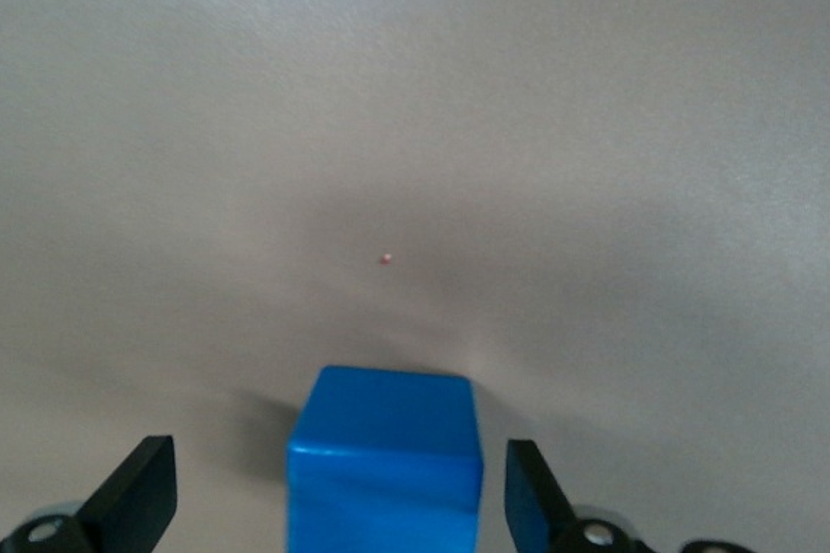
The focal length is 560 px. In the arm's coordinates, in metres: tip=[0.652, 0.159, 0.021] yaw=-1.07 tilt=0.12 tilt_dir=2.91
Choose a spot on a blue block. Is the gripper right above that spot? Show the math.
Blue block: at (385, 457)
Spot straight below the gripper: (346, 453)
Offset right in the picture ≈ 0.013 m
Offset up in the picture ≈ 0.011 m
Picture right, in the arm's axes = (cos(yaw), sin(yaw)) = (cos(-1.07), sin(-1.07)) = (0.480, -0.877)
Picture up, in the arm's axes = (-sin(yaw), cos(yaw)) = (0.877, 0.480)
Move = offset right * picture right + offset up * picture up = 0.013 * (0.480, -0.877) + 0.011 * (0.877, 0.480) = (0.016, -0.006) m
Goal = tip + move = (0.652, 0.159) + (0.016, -0.006) = (0.668, 0.153) m
Distance to move = sqrt(0.016^2 + (-0.006)^2) = 0.017 m
Lined up (within 0.02 m)? 0.017 < 0.02, so yes
